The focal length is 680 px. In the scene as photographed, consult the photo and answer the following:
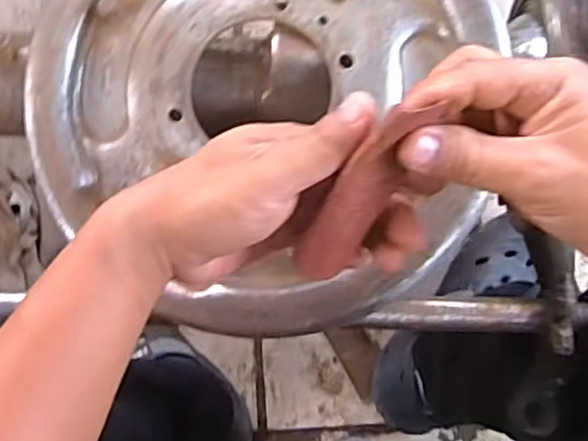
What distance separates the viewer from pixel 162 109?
43.2 cm

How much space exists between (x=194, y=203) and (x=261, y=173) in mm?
32

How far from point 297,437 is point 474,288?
0.839ft

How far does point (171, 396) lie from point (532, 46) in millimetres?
410

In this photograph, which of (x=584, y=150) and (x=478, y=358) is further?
(x=478, y=358)

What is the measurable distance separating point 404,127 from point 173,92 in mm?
197

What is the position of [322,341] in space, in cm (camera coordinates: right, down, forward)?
(3.1, 13.6, 78.2)

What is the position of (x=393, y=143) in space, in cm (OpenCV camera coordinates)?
(4.2, -3.3, 29.0)

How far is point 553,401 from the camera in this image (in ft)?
1.56

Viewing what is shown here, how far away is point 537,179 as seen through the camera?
282 millimetres

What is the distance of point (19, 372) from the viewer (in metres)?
0.29

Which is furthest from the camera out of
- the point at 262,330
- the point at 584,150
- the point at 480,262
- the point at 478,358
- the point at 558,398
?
the point at 480,262

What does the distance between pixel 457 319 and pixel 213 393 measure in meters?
0.30

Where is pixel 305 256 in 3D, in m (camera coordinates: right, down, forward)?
(0.005, 0.017, 0.331)

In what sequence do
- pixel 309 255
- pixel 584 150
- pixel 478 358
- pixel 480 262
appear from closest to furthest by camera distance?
pixel 584 150
pixel 309 255
pixel 478 358
pixel 480 262

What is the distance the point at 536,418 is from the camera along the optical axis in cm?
47.6

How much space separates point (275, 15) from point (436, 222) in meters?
0.17

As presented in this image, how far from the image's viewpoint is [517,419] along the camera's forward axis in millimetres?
477

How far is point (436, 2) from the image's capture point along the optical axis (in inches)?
16.44

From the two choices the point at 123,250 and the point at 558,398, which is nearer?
the point at 123,250

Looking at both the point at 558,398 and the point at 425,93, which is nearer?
the point at 425,93

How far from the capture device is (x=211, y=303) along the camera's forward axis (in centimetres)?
41.2

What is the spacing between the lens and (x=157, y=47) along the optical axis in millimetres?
436
